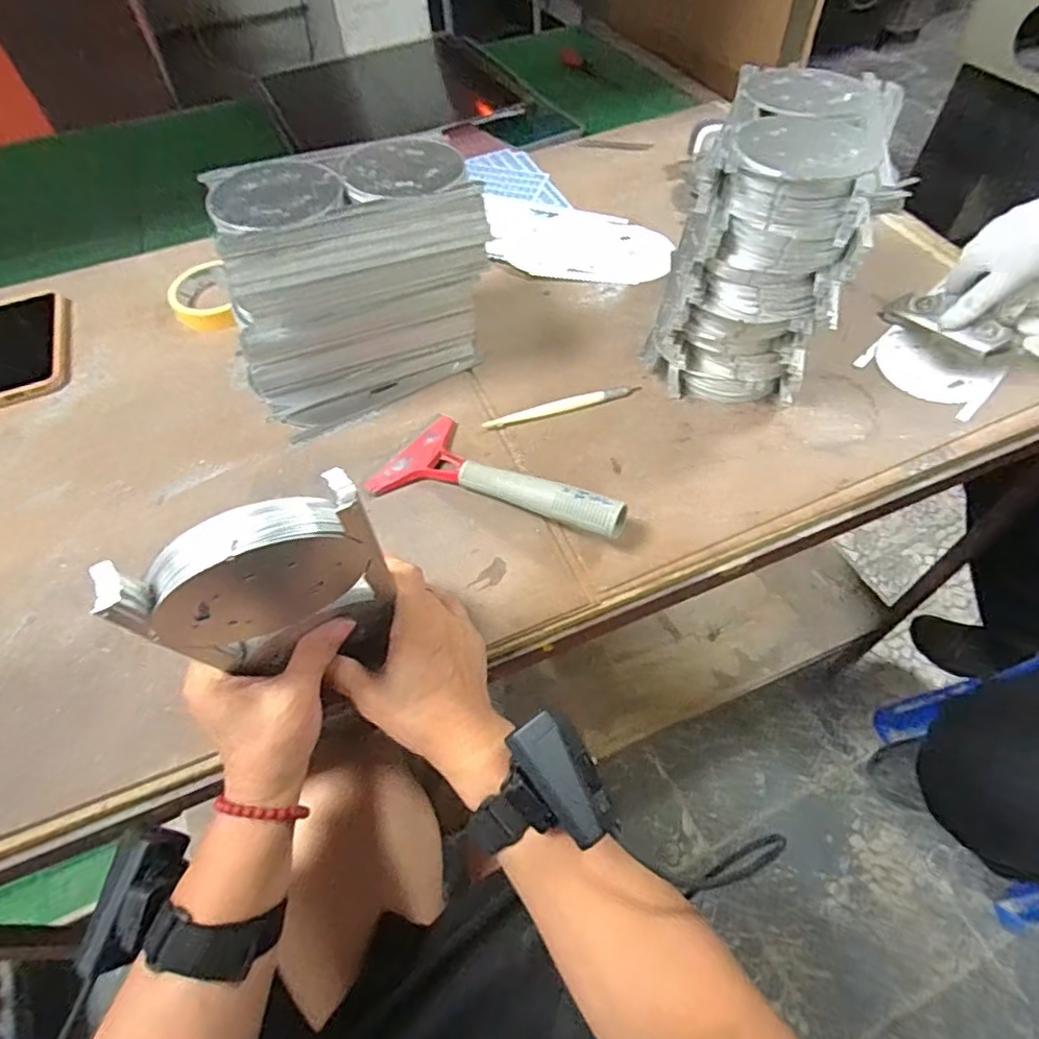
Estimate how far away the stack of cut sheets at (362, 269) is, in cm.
51.7
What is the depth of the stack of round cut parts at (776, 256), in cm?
50.7
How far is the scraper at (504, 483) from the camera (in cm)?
48.3
